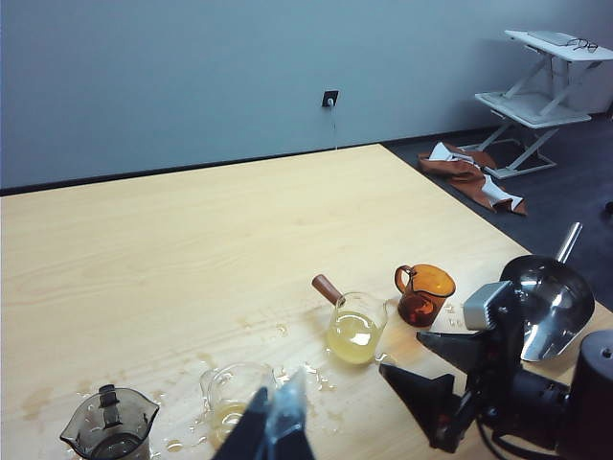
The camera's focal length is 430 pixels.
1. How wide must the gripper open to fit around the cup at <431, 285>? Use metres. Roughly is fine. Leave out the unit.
0.06
